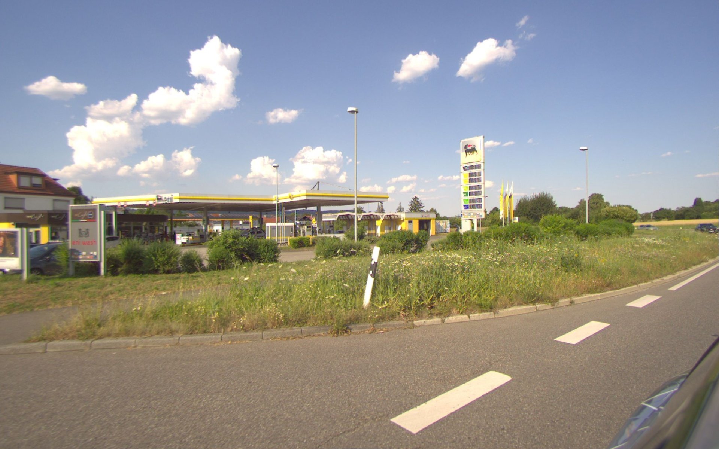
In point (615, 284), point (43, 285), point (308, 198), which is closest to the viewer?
point (615, 284)

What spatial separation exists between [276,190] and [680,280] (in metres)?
32.8

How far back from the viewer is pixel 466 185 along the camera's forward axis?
23758 mm

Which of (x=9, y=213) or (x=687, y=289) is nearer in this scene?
(x=687, y=289)

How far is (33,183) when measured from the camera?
45.9 metres

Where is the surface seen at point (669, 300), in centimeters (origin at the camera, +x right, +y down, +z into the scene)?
(601, 147, 709)

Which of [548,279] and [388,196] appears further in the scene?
[388,196]

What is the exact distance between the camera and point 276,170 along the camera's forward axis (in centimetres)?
3775

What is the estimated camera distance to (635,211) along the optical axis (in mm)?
51318

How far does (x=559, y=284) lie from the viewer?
7.41m

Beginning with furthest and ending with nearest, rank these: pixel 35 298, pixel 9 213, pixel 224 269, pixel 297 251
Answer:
pixel 9 213 → pixel 297 251 → pixel 224 269 → pixel 35 298

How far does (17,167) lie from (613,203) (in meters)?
80.7

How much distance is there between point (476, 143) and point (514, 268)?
1682 centimetres

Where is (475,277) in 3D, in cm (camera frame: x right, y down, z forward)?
(230, 105, 707)

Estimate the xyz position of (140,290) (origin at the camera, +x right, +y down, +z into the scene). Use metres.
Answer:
(-4.57, 1.45, 7.93)

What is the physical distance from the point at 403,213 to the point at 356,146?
49727 millimetres

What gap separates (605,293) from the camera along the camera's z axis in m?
7.52

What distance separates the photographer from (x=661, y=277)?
9427mm

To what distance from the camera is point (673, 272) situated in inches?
407

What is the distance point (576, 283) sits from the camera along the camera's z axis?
25.4 feet

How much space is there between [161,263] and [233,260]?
127 inches

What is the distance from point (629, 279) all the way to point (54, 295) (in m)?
12.3

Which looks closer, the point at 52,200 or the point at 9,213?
the point at 9,213
